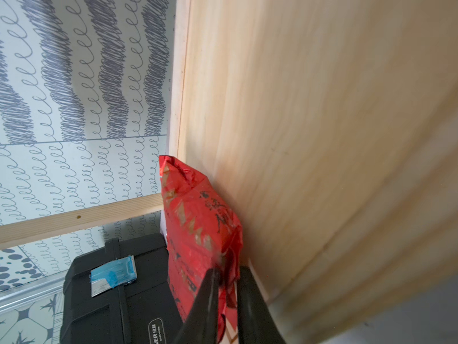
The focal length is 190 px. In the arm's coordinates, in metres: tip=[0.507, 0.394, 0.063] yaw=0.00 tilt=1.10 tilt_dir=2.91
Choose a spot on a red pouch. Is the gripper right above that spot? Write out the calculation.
Red pouch: at (200, 226)
Where the gripper would land: (253, 266)
Error right in the image: about -0.011 m
Error up in the image: about 0.024 m
Image right, in the arm's axes = (cos(yaw), sin(yaw)) = (cos(0.00), sin(0.00)) = (1.000, 0.000)
Image up, in the arm's axes = (-sin(yaw), cos(yaw)) = (0.000, 1.000)
Move = error right * image right + error up * image up = -0.011 * (1.000, 0.000) + 0.024 * (0.000, 1.000) = (-0.011, 0.024) m
New position = tip + move = (0.507, 0.394) + (-0.011, 0.024) = (0.496, 0.418) m
Distance to move = sqrt((-0.011)^2 + 0.024^2) = 0.026 m
Lined up (within 0.02 m)? 0.026 >= 0.02, so no
